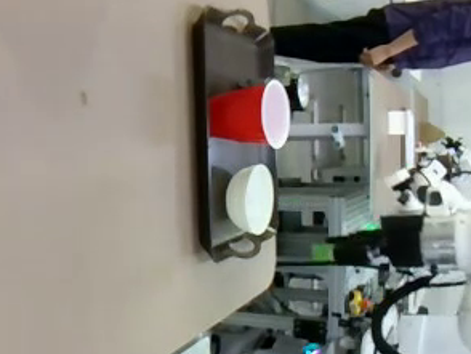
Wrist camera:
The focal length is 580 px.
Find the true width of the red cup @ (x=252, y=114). Close to 92 mm.
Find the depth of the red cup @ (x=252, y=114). The depth is 940 mm.
